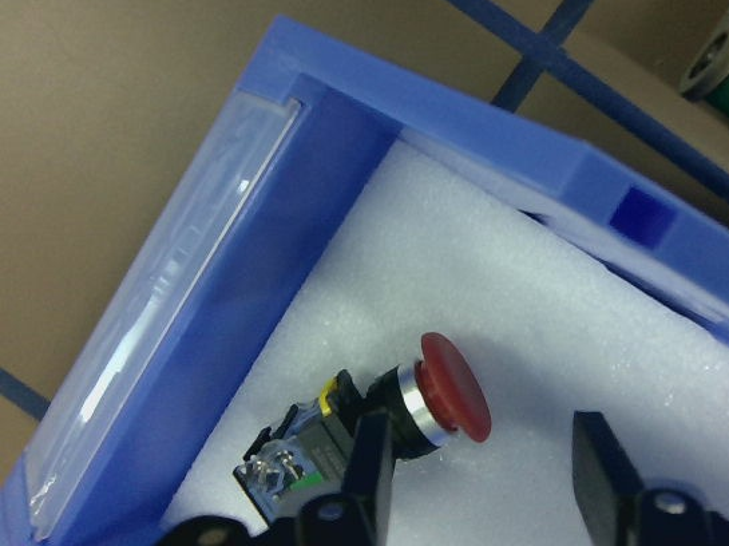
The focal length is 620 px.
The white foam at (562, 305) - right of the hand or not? yes
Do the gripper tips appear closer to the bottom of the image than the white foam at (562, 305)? yes
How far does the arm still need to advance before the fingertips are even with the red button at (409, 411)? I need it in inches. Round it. 1in
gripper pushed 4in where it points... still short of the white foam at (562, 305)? no
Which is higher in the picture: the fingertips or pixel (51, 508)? the fingertips
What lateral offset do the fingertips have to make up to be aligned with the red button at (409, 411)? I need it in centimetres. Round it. 2cm to the left
